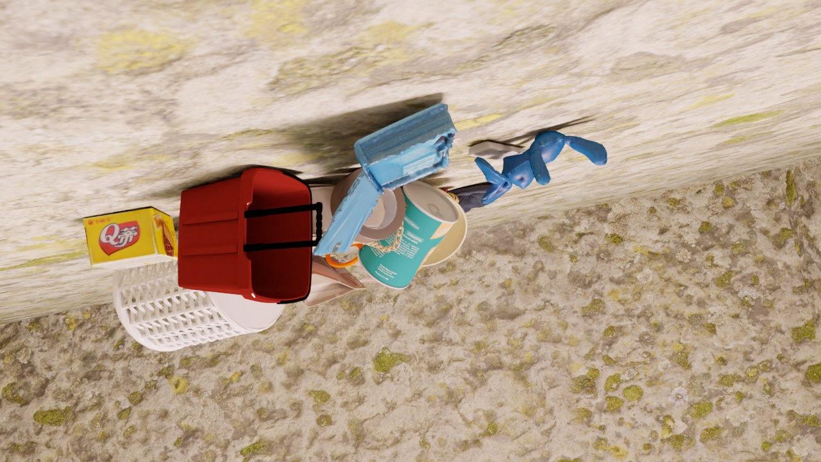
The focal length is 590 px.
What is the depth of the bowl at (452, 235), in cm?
101.7
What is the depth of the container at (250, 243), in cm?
64.6
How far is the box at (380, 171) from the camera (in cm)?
60.3
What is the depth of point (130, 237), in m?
0.727
